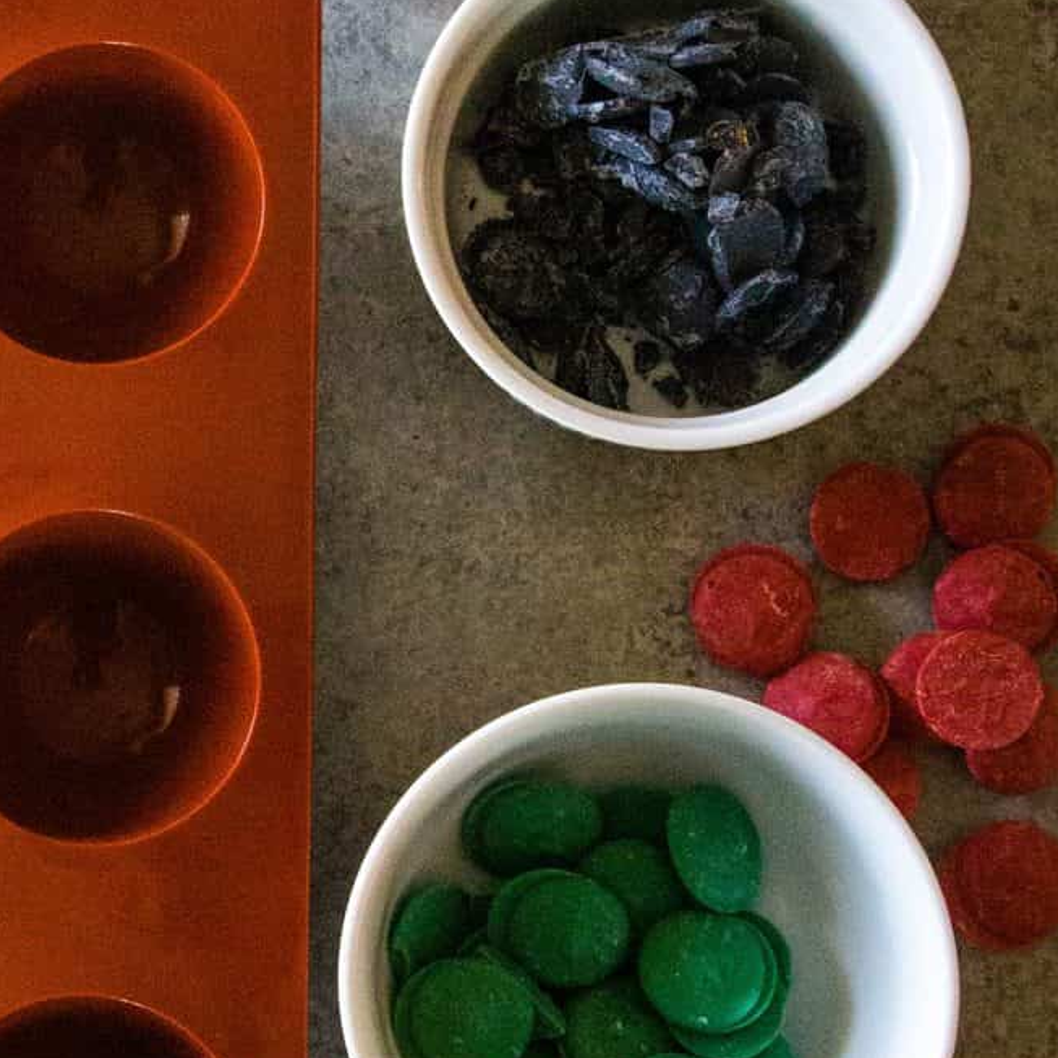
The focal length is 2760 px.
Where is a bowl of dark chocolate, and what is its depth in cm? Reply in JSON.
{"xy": [682, 174], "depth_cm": 55.3}
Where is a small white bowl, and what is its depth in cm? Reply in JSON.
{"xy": [807, 898], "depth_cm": 57.3}
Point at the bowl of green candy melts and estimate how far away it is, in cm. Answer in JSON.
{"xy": [650, 989], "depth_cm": 56.0}
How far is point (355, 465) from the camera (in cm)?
60.1
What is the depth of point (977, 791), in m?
0.59
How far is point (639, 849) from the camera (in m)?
0.57
